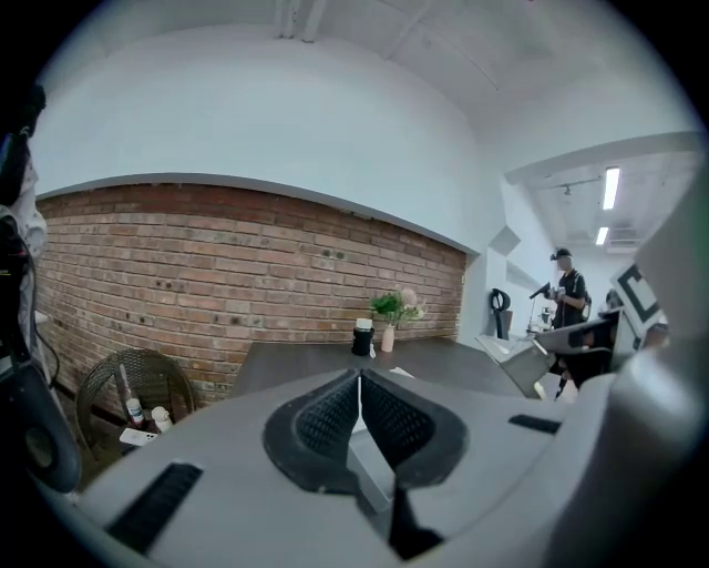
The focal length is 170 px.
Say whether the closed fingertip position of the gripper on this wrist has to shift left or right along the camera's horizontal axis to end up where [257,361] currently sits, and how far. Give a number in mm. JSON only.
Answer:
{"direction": "left", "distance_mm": 363}

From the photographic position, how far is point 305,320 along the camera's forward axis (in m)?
0.762

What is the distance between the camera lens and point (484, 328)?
109.2 centimetres

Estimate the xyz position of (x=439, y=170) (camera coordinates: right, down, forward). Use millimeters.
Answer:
(538, -760, 916)

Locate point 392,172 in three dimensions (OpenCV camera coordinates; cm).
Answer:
(18.2, -58.8, 76.9)

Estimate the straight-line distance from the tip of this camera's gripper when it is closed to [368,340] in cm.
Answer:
63.3

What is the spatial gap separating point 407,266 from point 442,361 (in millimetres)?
566

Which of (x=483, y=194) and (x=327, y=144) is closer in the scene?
(x=327, y=144)

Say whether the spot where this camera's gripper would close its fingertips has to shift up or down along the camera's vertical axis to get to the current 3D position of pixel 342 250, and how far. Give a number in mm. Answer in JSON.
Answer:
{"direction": "up", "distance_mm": 229}

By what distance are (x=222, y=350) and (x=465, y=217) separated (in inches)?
64.95

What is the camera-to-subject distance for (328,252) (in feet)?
2.620

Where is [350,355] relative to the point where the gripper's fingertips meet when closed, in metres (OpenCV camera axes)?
(-0.040, 0.254, 0.585)

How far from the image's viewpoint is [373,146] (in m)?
0.719

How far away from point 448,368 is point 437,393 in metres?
0.729

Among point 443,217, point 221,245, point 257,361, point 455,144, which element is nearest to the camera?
point 257,361

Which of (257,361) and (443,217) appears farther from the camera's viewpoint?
(443,217)

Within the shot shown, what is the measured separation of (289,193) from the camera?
643 mm

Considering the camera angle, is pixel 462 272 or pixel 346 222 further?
pixel 462 272

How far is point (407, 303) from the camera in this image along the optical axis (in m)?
0.714

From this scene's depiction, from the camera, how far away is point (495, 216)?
1014 mm

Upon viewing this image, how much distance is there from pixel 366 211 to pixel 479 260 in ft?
3.312

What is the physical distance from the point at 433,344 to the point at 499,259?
964 millimetres

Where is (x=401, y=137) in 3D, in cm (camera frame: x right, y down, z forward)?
(26.0, -88.4, 78.9)

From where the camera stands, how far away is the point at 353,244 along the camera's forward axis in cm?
85.2

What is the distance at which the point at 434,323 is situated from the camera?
112.1 centimetres

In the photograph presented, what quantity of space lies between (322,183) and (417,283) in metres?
0.782

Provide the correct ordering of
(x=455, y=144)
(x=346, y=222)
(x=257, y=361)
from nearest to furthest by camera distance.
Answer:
(x=257, y=361) < (x=346, y=222) < (x=455, y=144)
